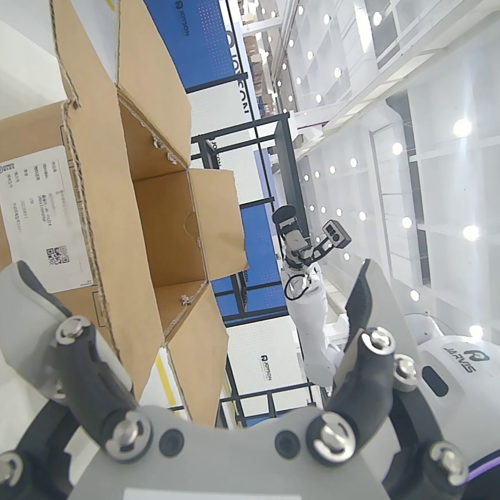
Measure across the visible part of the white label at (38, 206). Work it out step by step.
True size ~ 12.7 cm
Endpoints: (27, 155), (57, 291)
Size in the image = sqrt((57 - 27)**2 + (291 - 155)**2) = 139 px
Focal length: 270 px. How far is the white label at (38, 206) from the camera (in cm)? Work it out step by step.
Distance from the camera = focal length * true size / size in the image = 270 * 12.7 / 139 = 24.7 cm
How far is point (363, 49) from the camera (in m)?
4.479
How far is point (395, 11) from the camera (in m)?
3.875
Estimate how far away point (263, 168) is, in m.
3.167
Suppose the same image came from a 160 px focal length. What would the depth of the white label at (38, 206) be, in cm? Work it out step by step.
Distance from the camera = focal length * true size / size in the image = 160 * 12.7 / 139 = 14.6 cm
